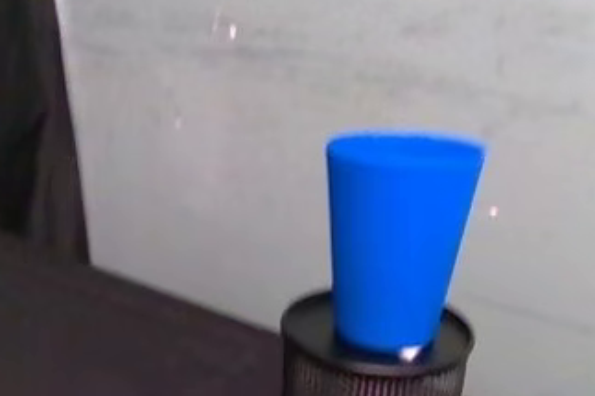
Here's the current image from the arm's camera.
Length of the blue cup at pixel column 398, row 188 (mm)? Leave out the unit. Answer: 95
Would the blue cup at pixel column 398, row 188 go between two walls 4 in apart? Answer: yes
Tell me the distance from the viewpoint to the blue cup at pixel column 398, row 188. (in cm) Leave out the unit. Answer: 27.1
